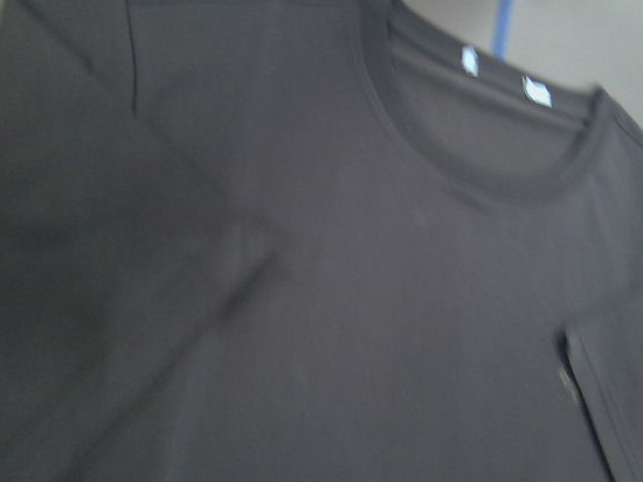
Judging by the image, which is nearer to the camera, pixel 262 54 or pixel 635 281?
pixel 262 54

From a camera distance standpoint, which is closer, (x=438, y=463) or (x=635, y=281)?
(x=438, y=463)

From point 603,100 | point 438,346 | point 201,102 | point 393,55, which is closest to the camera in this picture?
point 201,102

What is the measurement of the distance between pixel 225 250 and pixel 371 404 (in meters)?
0.107

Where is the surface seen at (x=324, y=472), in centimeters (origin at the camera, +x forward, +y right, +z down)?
(25.8, 0.1, 11.1)

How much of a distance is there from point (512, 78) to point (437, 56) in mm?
58

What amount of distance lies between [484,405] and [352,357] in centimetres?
8.5

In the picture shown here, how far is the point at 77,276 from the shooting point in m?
0.235

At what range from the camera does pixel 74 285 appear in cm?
23.4

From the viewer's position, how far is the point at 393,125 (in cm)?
31.3

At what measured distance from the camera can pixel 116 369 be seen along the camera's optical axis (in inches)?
9.12

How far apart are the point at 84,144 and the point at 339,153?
12.5cm

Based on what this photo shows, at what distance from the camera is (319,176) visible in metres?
0.289

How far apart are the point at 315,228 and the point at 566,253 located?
17.2cm

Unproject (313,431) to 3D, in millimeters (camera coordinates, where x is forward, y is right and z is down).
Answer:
(260, -4, 92)

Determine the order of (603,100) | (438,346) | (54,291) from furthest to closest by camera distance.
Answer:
(603,100) → (438,346) → (54,291)

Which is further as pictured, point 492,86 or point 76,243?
point 492,86

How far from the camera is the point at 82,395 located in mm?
224

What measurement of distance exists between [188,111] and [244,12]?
6.6 centimetres

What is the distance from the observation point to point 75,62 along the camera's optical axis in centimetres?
25.3

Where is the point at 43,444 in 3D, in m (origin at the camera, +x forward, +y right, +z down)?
(0.213, -0.108, 0.079)

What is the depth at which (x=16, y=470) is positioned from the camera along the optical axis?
20.6 centimetres

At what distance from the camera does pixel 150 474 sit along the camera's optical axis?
23.0 cm
